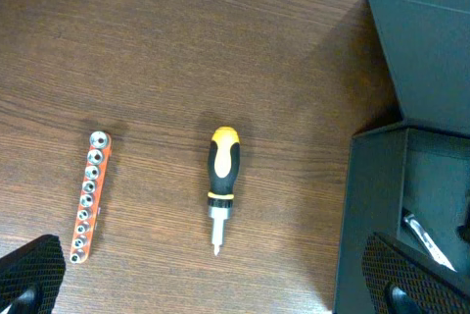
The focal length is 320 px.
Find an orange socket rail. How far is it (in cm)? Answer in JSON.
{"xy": [100, 151], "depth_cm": 29.2}
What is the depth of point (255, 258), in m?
0.311
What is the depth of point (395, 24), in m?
0.331
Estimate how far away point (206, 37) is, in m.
0.335
